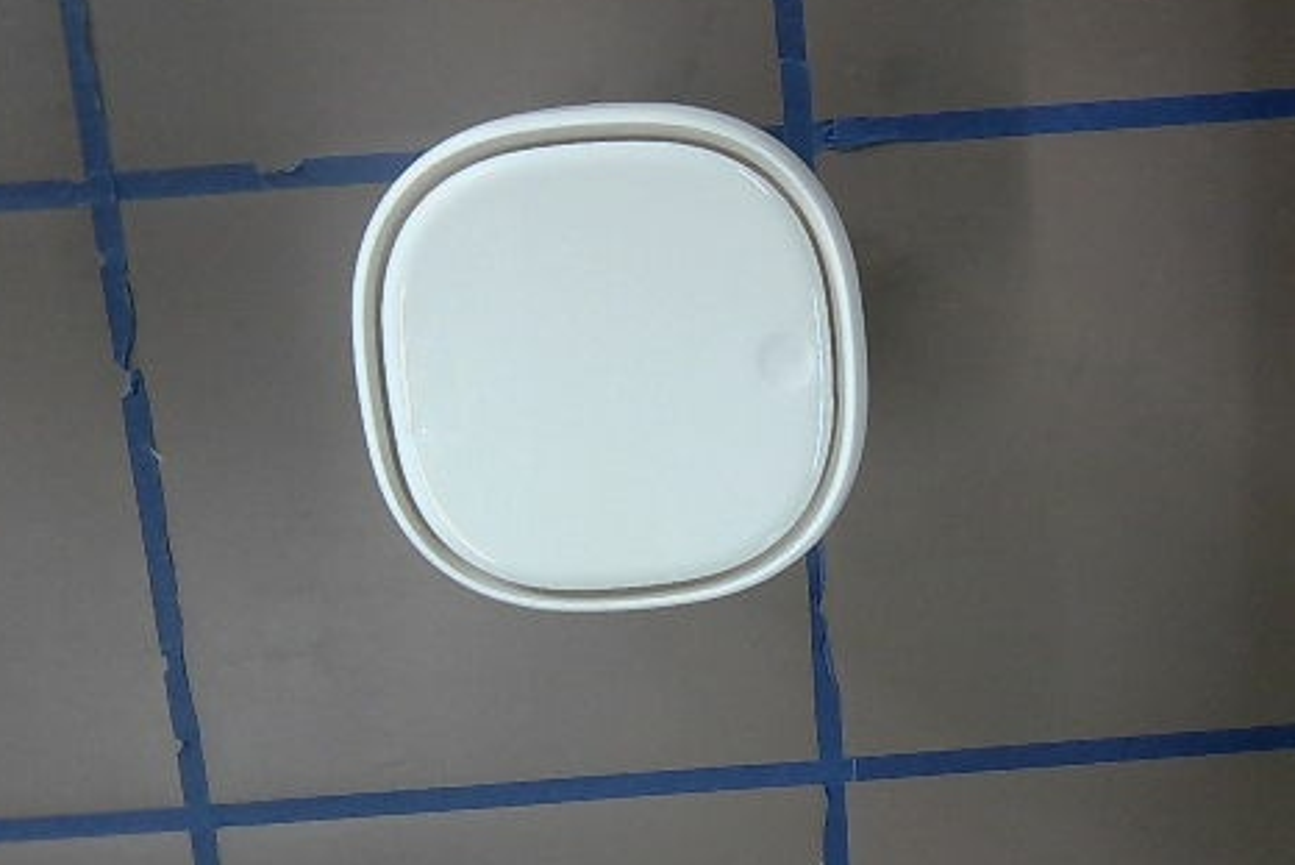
How wide must the gripper open to fit around the lid at pixel <609, 357>? (Unit: inches) Leave out the unit. 5.1
Estimate the camera's range to the lid at pixel <609, 357>. (Unit: inches) Leave out the unit. 13.0
